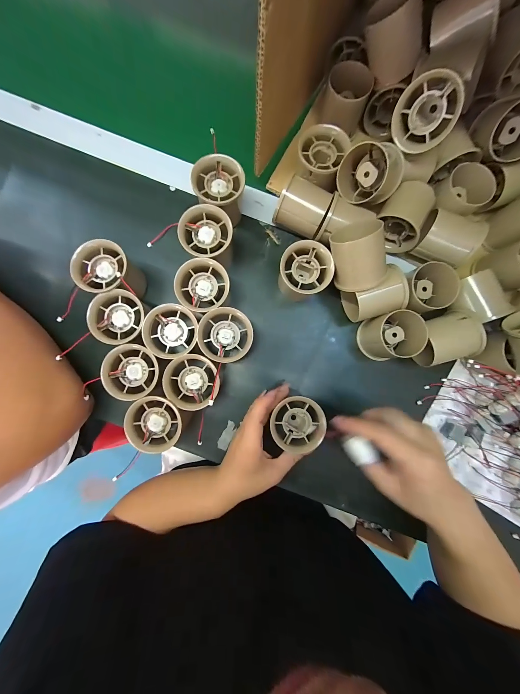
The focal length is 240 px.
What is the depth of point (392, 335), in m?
0.248
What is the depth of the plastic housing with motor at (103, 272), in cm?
26.3
